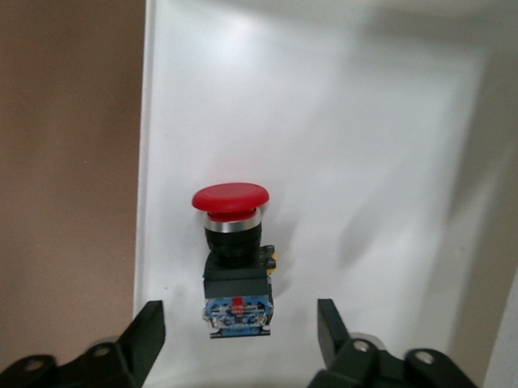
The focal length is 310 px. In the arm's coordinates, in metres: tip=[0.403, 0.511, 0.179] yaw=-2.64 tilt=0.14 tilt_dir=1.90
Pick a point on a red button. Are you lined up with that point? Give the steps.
Red button: pixel (227, 201)
Going straight down, the gripper lands at: (243, 282)
Offset right in the picture ≈ -0.008 m
Offset up in the picture ≈ 0.050 m
Picture right, in the arm's axes = (cos(yaw), sin(yaw)) = (cos(-2.64), sin(-2.64)) = (-0.877, -0.481)
Picture up, in the arm's axes = (-sin(yaw), cos(yaw)) = (0.481, -0.877)
Move = offset right * picture right + offset up * picture up = -0.008 * (-0.877, -0.481) + 0.050 * (0.481, -0.877) = (0.031, -0.040) m
Target = tip + move = (0.403, 0.511) + (0.031, -0.040) = (0.434, 0.471) m
Length of the move = sqrt(0.031^2 + (-0.040)^2) = 0.051 m
Lined up (within 0.02 m)? 0.051 >= 0.02, so no
